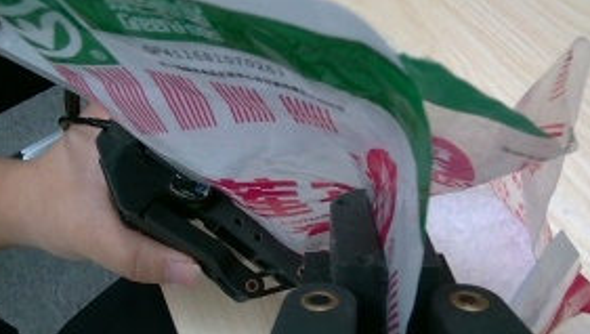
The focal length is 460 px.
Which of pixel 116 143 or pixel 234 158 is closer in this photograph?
pixel 234 158

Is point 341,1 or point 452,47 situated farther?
point 341,1

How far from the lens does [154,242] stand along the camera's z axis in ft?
0.645

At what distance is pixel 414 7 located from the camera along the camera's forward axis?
369 millimetres

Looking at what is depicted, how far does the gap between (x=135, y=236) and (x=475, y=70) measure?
0.252 m

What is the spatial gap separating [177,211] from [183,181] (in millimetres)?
13

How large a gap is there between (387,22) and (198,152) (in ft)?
0.932

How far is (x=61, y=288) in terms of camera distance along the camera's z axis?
3.389 ft

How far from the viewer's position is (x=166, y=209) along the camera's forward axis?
0.185m

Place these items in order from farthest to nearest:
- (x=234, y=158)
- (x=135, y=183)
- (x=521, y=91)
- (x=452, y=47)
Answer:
(x=452, y=47) > (x=521, y=91) > (x=135, y=183) > (x=234, y=158)

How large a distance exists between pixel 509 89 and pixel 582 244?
0.384ft

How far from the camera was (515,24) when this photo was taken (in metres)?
0.334

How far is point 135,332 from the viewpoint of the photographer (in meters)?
0.366

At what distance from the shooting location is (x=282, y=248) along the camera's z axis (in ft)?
0.598

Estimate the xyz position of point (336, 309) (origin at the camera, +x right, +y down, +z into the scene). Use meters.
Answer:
(0.006, 0.022, 0.068)

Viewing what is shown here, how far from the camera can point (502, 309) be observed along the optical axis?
0.066 meters

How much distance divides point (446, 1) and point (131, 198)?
0.297 m

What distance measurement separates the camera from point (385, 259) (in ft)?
0.263

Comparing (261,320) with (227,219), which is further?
(261,320)

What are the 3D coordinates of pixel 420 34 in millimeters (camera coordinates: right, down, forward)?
(97, -102, 352)

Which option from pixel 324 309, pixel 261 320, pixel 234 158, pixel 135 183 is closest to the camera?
pixel 324 309

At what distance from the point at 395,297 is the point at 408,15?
332mm

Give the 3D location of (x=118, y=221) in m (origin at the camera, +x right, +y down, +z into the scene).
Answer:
(-0.076, 0.024, 0.201)
